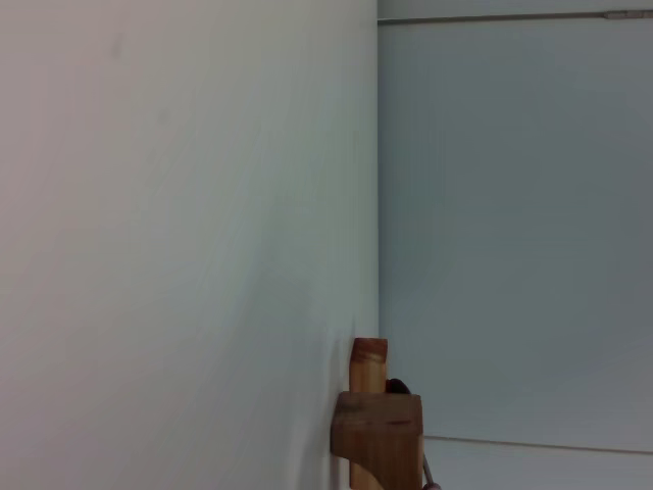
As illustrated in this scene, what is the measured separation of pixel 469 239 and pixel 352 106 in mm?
268

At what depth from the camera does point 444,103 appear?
1.552ft

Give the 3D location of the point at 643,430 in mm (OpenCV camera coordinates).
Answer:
(292, 165, 566)

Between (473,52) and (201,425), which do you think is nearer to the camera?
(201,425)

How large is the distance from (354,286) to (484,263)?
0.829 ft

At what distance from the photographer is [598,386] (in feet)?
1.81

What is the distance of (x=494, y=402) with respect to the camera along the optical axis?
0.58m

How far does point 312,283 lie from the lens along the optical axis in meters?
0.17

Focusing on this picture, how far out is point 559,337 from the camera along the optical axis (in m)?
0.54

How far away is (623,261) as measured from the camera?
50.1 cm

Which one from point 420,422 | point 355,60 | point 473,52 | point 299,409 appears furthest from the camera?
point 473,52

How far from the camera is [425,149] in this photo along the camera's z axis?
49.0 centimetres

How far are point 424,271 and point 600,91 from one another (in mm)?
192

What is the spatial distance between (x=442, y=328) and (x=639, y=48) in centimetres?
26.6

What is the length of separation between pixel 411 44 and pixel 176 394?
1.412 feet

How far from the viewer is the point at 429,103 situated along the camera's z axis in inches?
18.69

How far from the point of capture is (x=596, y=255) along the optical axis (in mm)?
502

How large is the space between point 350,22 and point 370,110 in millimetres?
146

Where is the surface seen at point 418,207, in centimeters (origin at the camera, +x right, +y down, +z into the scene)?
(8.1, -3.3, 51.0)

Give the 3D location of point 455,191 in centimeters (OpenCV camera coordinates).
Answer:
(10.9, -4.5, 50.0)

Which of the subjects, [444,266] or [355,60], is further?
[444,266]

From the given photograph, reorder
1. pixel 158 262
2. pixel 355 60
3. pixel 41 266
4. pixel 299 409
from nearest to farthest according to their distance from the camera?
pixel 41 266
pixel 158 262
pixel 299 409
pixel 355 60

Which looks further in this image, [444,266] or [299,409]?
[444,266]
